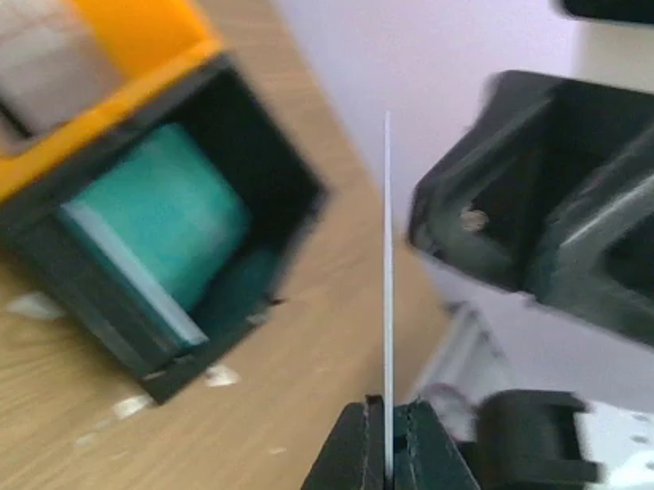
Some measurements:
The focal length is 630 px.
Question: is the surface at (105, 376) closer than 200 mm to the camera
Answer: Nope

Question: Distance of the surface at (428, 269) relative to the surface at (651, 172)? Answer in mm. Number only.
Answer: 591

Question: What's the camera's distance to the surface at (428, 269)? Answer in mm. Number only.
Answer: 711

